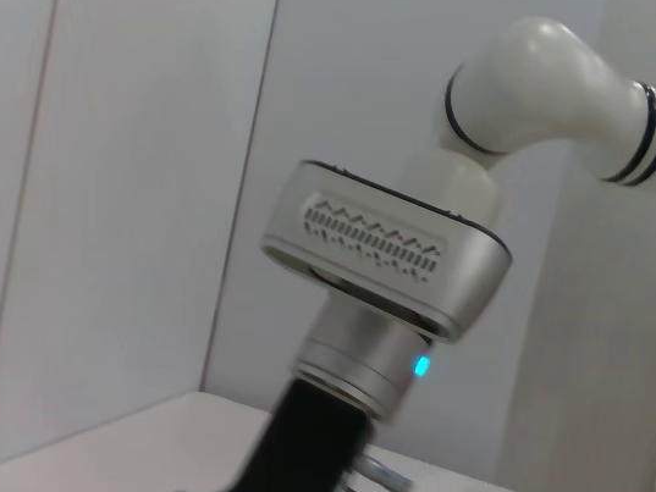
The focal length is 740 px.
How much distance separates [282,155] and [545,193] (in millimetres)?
291

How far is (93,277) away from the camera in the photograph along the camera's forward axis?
2.167 ft

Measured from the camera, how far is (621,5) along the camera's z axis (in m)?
1.477

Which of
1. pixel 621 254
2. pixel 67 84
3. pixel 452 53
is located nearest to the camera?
pixel 67 84

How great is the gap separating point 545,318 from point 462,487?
0.763 m

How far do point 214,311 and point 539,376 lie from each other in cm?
83.0

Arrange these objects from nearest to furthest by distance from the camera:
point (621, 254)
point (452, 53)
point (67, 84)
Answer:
point (67, 84), point (452, 53), point (621, 254)

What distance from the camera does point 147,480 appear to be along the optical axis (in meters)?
0.639

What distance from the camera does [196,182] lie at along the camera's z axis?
780 millimetres

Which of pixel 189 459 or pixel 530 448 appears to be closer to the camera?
pixel 189 459

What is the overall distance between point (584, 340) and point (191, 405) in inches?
35.50

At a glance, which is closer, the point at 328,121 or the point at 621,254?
the point at 328,121

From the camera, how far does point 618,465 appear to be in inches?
58.53

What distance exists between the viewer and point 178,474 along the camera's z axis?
0.666 metres

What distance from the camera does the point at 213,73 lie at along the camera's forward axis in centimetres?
75.3

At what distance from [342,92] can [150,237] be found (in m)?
0.266

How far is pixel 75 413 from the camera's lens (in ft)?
2.254

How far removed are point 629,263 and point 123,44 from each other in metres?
1.143

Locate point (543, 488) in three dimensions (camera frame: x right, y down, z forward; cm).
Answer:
(43.1, 48.9, 150.6)

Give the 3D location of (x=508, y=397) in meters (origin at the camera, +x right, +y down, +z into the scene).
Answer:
(0.202, 0.170, 0.836)

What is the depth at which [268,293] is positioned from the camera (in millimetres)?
873

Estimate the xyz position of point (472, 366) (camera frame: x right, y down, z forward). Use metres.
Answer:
(0.162, 0.136, 0.837)

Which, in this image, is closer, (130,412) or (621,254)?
(130,412)
